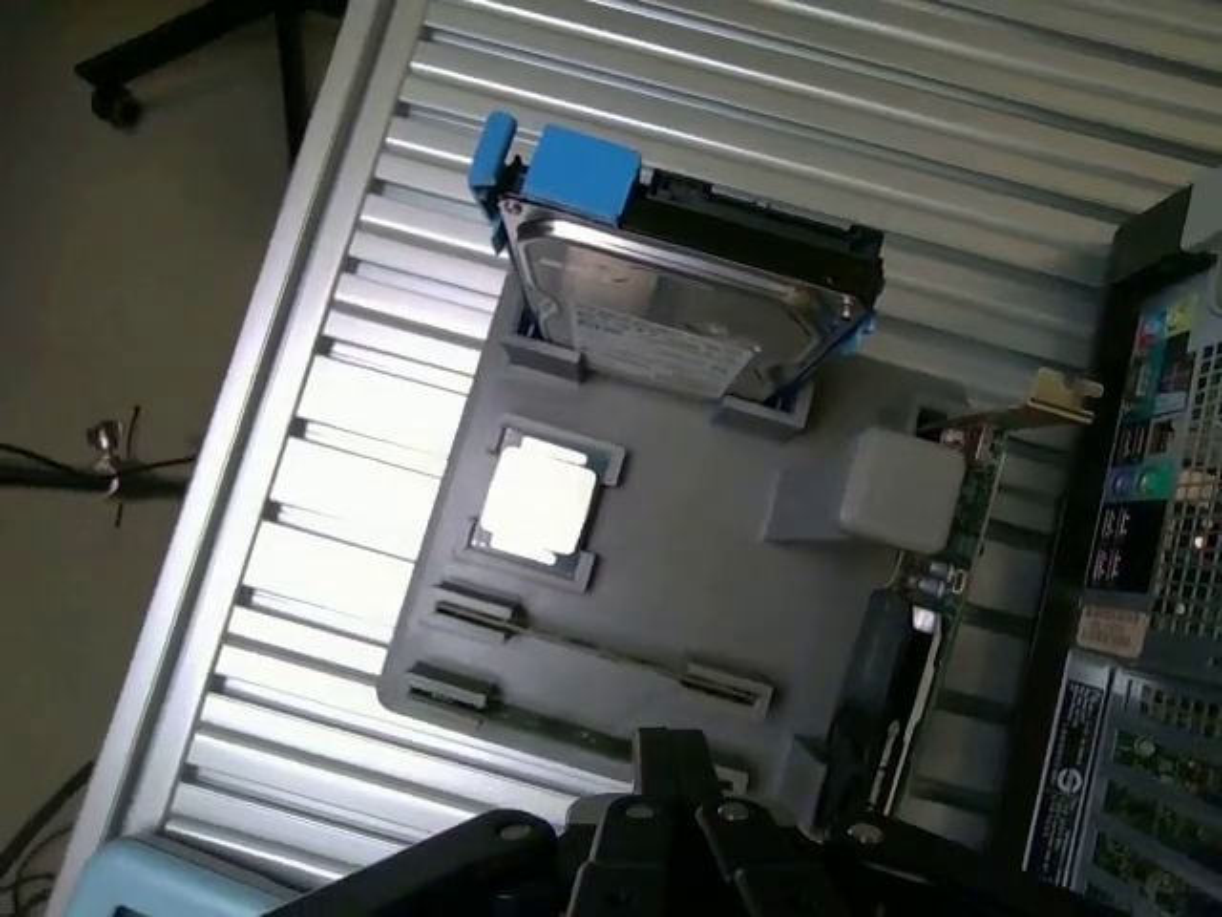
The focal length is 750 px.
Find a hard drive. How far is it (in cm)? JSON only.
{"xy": [694, 291], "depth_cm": 20.4}
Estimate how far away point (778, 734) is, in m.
0.321
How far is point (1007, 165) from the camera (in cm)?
35.8
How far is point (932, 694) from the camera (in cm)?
25.1
